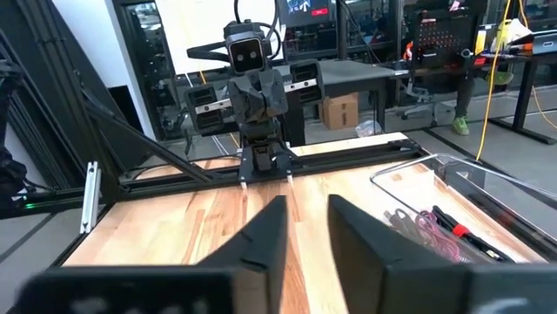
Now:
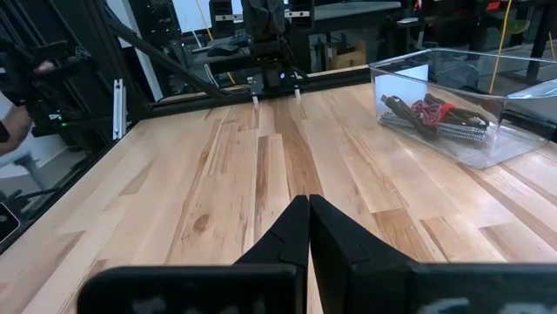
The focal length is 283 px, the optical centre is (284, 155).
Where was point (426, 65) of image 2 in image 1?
[431, 171]
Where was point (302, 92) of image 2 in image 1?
[295, 177]
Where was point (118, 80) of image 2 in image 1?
[93, 162]
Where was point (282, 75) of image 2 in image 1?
[273, 158]
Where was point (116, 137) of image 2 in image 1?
[83, 230]
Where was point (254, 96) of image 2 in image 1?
[243, 182]
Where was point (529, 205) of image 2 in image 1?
out of view
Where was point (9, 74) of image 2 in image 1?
out of view
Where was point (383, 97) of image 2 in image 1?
[386, 213]
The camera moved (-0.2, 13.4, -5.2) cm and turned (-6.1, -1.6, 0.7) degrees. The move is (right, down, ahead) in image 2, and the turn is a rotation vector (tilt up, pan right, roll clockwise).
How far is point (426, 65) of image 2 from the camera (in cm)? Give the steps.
In image 1: (431, 171)
Lens distortion: small
Without the rotation = (431, 171) rotated by (6.1, 1.6, -0.7) degrees = (441, 139)
Shift in y = 139 − 65 = 74 px
Pixels from centre = 139 − 155 = -16 px
Depth = (focal length × move down − pixels from centre × move ahead) / shift = (283 × 13.4 − (-16) × (-5.2)) / 74 = (3792.2 − 83.2) / 74 = 3709 / 74 = 50.1 cm
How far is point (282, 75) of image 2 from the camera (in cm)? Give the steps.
In image 1: (273, 158)
Lens distortion: small
Without the rotation = (273, 158) rotated by (6.1, 1.6, -0.7) degrees = (281, 128)
Shift in y = 128 − 75 = 53 px
Pixels from centre = 128 − 155 = -27 px
Depth = (focal length × move down − pixels from centre × move ahead) / shift = (283 × 13.4 − (-27) × (-5.2)) / 53 = (3792.2 − 140.4) / 53 = 3651.8 / 53 = 68.9 cm
